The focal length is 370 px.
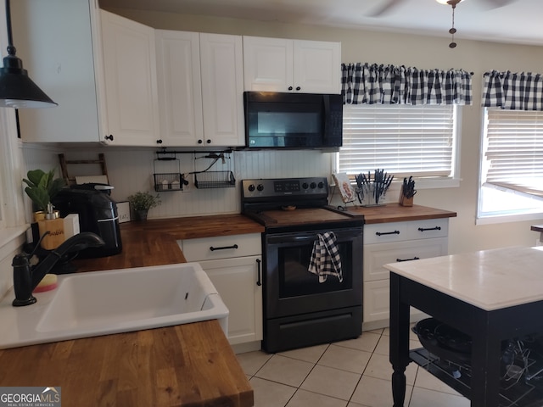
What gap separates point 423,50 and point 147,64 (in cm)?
244

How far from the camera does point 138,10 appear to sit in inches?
104

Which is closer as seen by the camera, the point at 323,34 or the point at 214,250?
the point at 214,250

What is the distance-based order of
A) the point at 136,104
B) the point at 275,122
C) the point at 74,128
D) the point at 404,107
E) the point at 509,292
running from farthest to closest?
the point at 404,107, the point at 275,122, the point at 136,104, the point at 74,128, the point at 509,292

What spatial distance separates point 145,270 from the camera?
150 cm

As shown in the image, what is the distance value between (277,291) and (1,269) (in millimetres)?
1624

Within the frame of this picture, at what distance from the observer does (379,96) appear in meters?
3.18

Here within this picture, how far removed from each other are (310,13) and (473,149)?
6.90 ft

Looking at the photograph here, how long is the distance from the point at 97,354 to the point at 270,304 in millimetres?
1699

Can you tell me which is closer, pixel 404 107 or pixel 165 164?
pixel 165 164

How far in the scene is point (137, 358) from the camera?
0.87 m

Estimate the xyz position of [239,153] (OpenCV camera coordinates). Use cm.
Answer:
(-25, -40, 298)

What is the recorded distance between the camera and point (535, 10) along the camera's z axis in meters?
2.79

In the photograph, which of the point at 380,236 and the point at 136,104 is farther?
the point at 380,236

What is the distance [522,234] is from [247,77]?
3346mm

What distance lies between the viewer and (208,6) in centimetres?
262

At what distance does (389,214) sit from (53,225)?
2.20 m

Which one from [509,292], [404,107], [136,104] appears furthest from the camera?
[404,107]

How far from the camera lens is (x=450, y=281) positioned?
4.91 feet

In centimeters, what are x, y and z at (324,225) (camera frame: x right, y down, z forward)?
(36, 15, 254)

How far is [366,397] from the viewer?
211 centimetres

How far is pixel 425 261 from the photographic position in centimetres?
178

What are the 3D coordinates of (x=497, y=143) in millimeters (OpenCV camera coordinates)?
(2268, -600, 3748)
